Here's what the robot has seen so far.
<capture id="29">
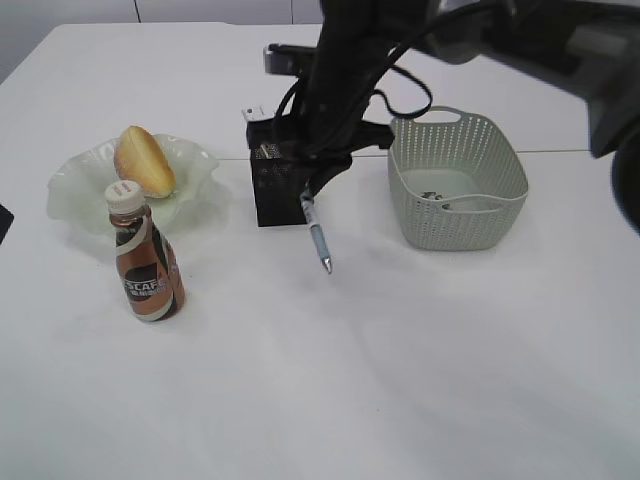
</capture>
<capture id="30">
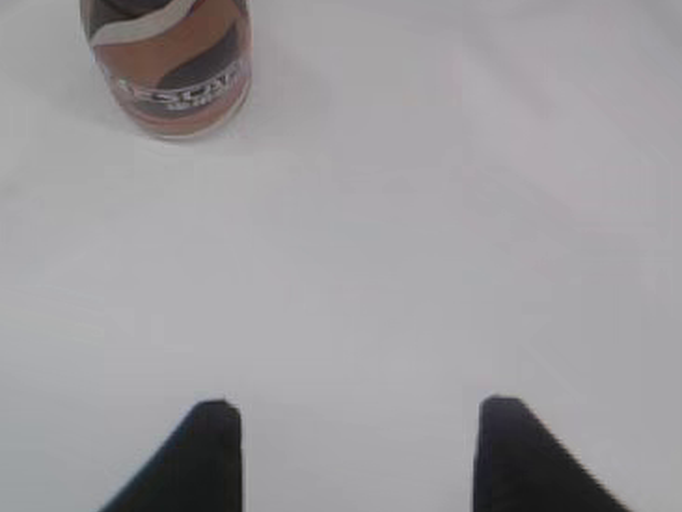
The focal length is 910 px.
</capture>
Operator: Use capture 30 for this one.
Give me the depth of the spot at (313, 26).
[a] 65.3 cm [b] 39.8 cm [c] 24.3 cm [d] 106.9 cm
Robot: b
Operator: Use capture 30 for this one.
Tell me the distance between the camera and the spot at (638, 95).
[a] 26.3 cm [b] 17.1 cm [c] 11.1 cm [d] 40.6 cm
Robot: d
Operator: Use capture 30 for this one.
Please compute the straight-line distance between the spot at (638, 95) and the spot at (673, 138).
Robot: 2.4 cm
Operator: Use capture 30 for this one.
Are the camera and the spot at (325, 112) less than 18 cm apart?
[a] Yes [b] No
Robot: b
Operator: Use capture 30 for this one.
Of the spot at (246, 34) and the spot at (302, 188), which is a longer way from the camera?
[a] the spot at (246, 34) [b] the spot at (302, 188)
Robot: b
